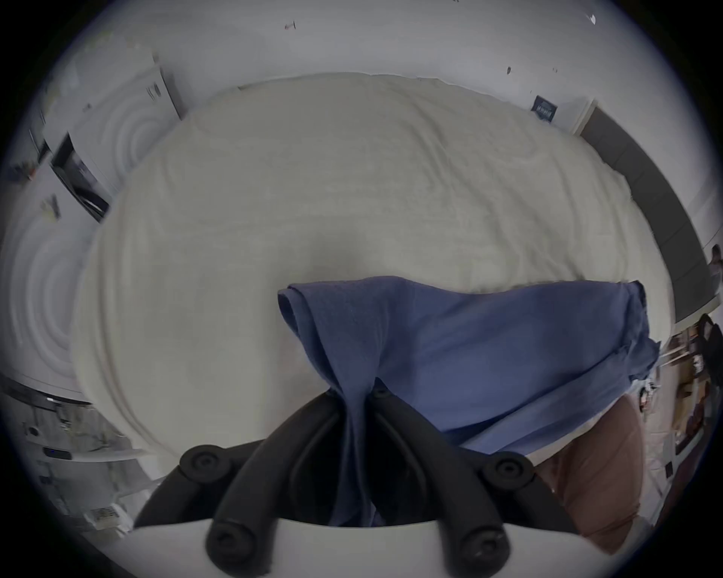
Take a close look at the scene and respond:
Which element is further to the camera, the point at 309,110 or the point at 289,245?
the point at 309,110

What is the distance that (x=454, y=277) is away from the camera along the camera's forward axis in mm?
210

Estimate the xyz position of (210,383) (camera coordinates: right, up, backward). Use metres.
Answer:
(-0.150, -0.093, -0.164)

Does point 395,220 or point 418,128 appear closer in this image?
point 395,220

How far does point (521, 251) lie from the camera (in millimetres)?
227

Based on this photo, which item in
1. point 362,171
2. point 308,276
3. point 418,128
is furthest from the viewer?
point 418,128

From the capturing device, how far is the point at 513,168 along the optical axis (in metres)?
0.297

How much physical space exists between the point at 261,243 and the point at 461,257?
224 millimetres

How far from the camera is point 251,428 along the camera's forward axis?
153mm

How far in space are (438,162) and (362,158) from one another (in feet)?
0.383

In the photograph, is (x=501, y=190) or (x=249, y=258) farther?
(x=501, y=190)

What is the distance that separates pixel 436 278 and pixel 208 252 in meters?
0.266

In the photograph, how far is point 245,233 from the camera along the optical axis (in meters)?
0.226

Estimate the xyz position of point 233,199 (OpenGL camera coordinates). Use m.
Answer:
(-0.180, 0.127, -0.247)

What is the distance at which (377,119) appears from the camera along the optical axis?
33.1 centimetres

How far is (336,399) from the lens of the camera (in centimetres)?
8.7

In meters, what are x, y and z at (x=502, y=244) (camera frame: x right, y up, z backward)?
(0.179, 0.058, -0.229)

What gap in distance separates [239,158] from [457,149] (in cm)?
38.3

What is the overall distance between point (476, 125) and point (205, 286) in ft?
2.012

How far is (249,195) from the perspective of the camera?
24.9cm

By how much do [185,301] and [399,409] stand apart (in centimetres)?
25.3

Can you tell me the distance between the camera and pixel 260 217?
0.234 m

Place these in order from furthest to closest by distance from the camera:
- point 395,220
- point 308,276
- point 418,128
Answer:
point 418,128
point 395,220
point 308,276
